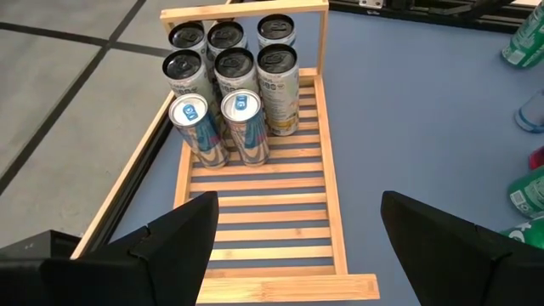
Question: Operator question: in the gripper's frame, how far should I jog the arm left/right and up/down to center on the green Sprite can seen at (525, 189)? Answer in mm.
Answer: Aligning the claw with the green Sprite can seen at (525, 189) in the gripper's frame takes 335mm to the right and 118mm down.

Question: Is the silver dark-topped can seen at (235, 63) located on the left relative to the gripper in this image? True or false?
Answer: true

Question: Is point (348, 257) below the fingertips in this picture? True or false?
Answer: True.

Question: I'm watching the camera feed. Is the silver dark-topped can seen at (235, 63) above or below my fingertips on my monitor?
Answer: In the image, the silver dark-topped can seen at (235, 63) is above the fingertips.

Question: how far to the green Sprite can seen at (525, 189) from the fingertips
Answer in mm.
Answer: From the end effector fingertips to the green Sprite can seen at (525, 189) it is 429mm.

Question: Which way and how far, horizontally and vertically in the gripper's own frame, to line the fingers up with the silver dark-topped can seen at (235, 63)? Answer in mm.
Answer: The in-plane displacement from the gripper axis to the silver dark-topped can seen at (235, 63) amounts to 64mm to the left and 45mm up.

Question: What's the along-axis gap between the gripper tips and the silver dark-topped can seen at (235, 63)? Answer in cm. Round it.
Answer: Measured along the approach axis, the fingertips are short of the silver dark-topped can seen at (235, 63) by 29cm.

